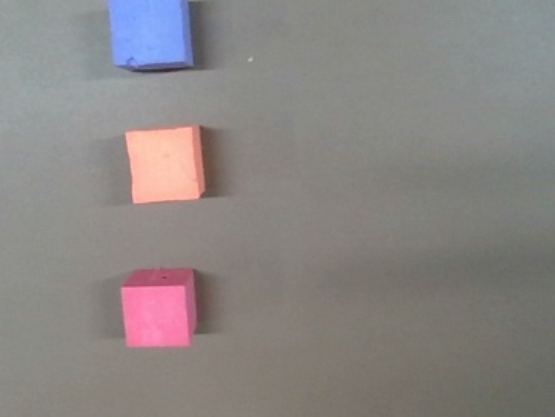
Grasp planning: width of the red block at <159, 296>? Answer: Probably around 6.6 cm.
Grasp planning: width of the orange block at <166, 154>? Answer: Probably around 6.2 cm.
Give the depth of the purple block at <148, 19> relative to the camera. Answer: 49.2 cm or so.
